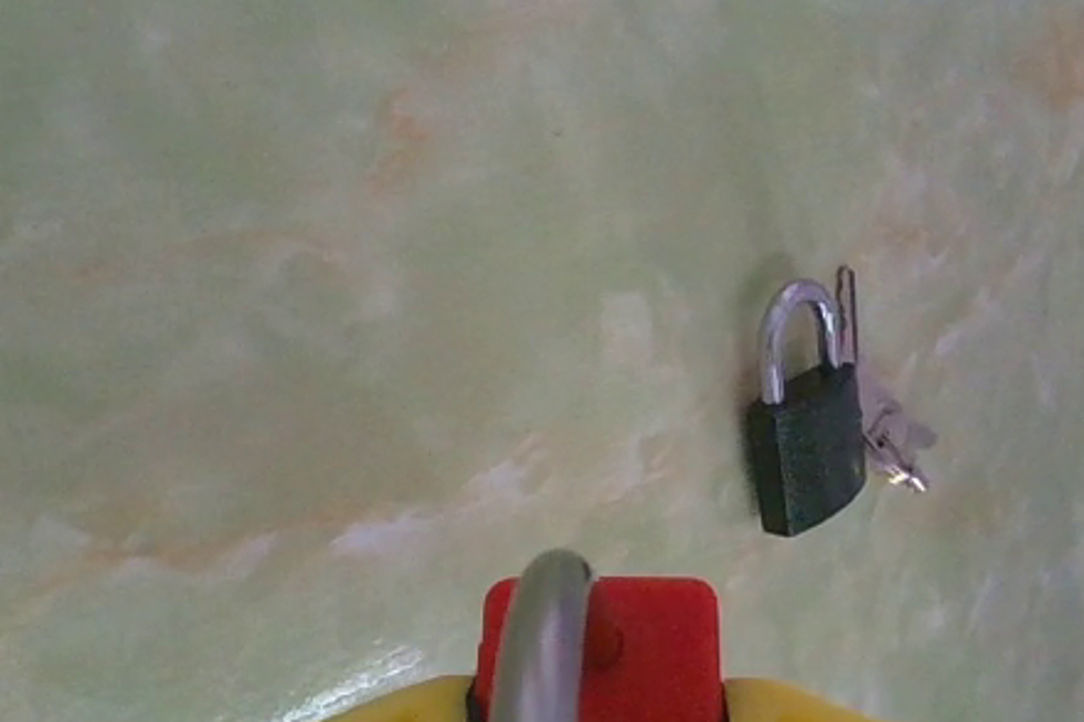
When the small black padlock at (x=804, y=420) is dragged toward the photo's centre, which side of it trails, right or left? right
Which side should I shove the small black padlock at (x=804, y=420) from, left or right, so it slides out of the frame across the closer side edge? left
